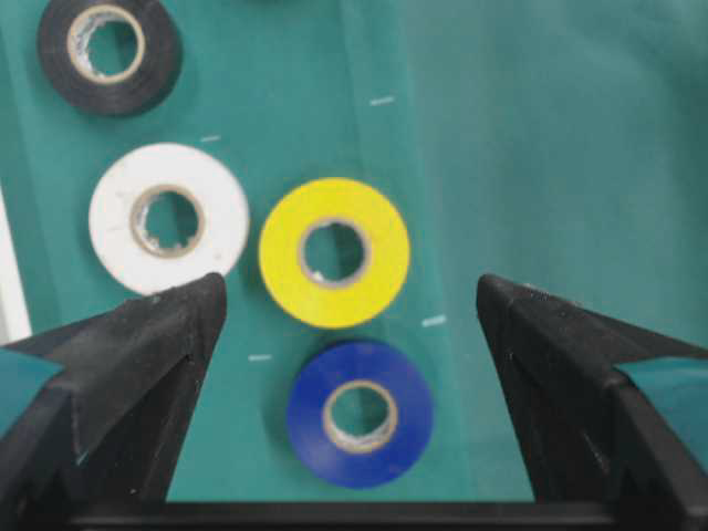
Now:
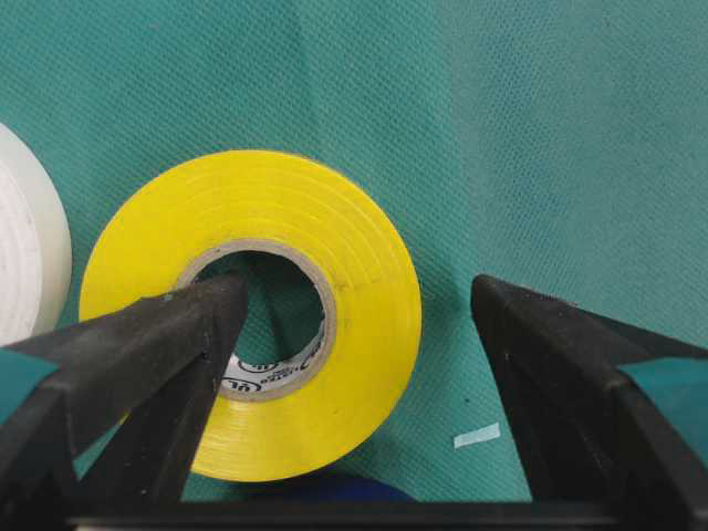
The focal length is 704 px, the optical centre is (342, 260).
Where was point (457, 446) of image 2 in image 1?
[424, 326]
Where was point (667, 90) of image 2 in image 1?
[523, 161]
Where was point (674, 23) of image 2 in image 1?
[525, 131]
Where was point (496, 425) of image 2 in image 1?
[442, 315]
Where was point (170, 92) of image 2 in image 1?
[297, 153]
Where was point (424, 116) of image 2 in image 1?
[410, 168]
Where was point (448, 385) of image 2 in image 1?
[419, 294]
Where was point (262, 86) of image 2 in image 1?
[338, 152]
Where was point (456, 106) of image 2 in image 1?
[425, 164]
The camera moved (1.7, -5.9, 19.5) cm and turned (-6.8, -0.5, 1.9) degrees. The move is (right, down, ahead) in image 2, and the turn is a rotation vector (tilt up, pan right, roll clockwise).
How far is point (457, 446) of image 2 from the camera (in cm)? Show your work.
In image 1: (424, 326)
Lens distortion: small
Corrected for the turn = (424, 326) rotated by (6.8, 0.5, -1.9) degrees = (431, 239)
Shift in y = 239 − 446 = -207 px
Pixels from centre = 239 − 260 = -21 px
Depth = (focal length × move down − pixels from centre × move ahead) / shift = (704 × (-5.9) − (-21) × 19.5) / (-207) = (-4153.6 − (-409.5)) / (-207) = -3744.1 / (-207) = 18.1 cm
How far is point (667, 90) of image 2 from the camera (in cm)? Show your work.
In image 1: (523, 161)
Lens distortion: small
Corrected for the turn = (523, 161) rotated by (6.8, 0.5, -1.9) degrees = (529, 67)
Shift in x = 529 − 667 = -138 px
Pixels from centre = 529 − 342 = 187 px
Depth = (focal length × move right − pixels from centre × move ahead) / shift = (704 × 1.7 − 187 × 19.5) / (-138) = (1196.8 − 3646.5) / (-138) = -2449.7 / (-138) = 17.8 cm
